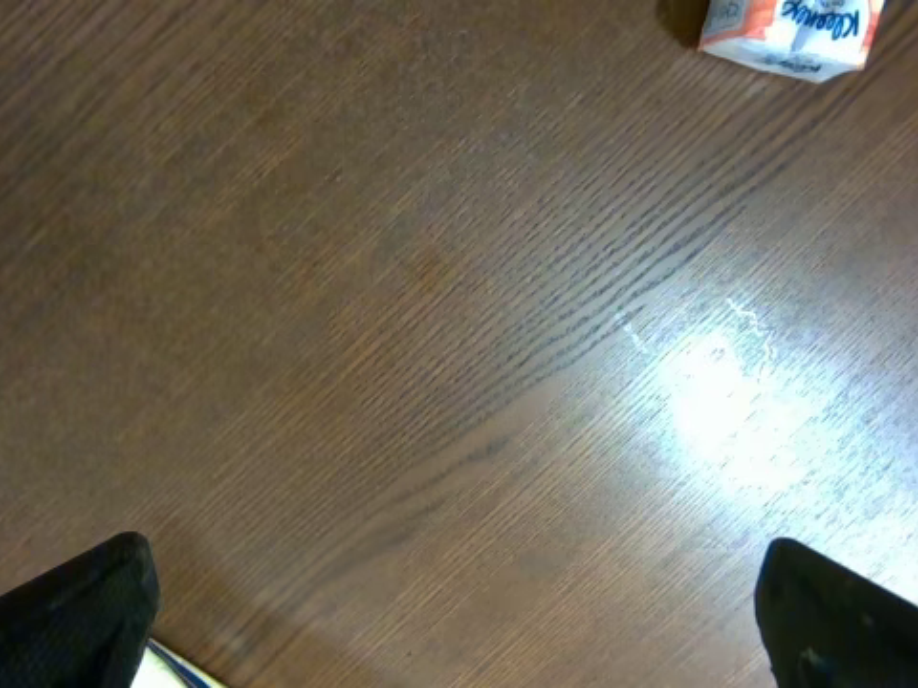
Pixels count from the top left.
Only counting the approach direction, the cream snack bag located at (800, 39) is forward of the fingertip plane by 6 in.
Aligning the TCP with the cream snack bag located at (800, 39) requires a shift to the right.
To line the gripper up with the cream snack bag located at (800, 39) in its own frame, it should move 4 in to the right and 3 in up.
